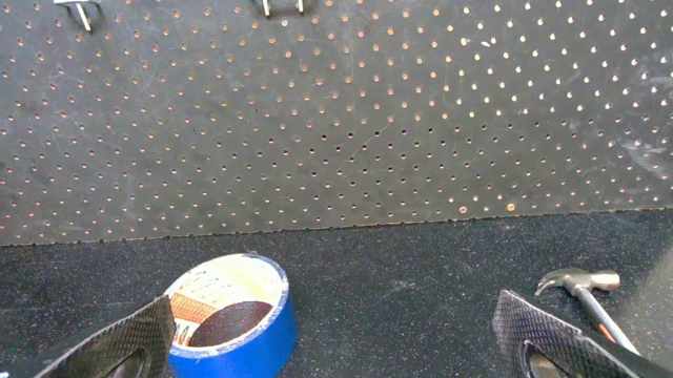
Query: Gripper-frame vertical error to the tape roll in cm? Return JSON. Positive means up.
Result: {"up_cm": -10.5}
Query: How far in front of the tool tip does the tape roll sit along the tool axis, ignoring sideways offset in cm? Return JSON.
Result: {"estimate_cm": 6.0}
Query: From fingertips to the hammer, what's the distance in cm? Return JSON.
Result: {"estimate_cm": 25.6}
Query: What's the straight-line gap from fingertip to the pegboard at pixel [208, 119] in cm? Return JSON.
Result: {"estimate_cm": 27.5}
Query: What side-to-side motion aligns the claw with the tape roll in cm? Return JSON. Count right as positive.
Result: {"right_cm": -6.1}
